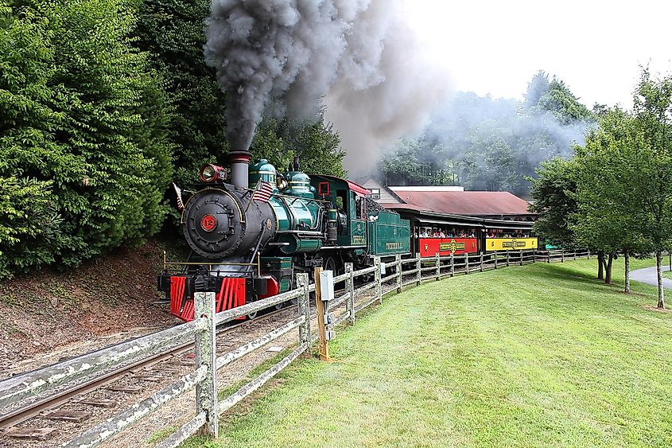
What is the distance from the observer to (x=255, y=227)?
33.0ft

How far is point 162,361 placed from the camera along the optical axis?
22.7 ft

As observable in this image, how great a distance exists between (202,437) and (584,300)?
40.8ft

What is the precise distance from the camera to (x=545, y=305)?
40.0ft

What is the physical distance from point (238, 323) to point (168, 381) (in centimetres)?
356

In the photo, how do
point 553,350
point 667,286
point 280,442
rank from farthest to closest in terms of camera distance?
point 667,286 > point 553,350 > point 280,442

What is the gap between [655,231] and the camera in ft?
46.1

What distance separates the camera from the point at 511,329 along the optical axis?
870 centimetres

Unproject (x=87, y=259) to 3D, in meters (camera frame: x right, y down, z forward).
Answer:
(-5.53, 0.78, 11.52)

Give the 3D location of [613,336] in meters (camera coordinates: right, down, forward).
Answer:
(4.45, 1.81, 8.27)

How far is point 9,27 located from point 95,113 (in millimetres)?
1921

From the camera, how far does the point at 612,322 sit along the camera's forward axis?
993cm

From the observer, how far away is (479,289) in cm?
1483

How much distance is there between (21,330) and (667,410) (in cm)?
915

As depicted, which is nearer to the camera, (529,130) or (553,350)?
(553,350)

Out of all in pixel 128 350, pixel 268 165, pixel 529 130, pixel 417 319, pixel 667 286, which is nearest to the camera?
pixel 128 350

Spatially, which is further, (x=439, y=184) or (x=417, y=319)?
(x=439, y=184)

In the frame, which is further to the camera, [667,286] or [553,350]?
[667,286]

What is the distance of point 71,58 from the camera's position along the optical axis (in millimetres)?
9914

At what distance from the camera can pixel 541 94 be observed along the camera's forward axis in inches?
2869

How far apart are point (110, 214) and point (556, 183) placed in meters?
19.0

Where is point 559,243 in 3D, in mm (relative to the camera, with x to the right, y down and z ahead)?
(9830, 875, 22719)

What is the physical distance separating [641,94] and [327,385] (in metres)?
13.5
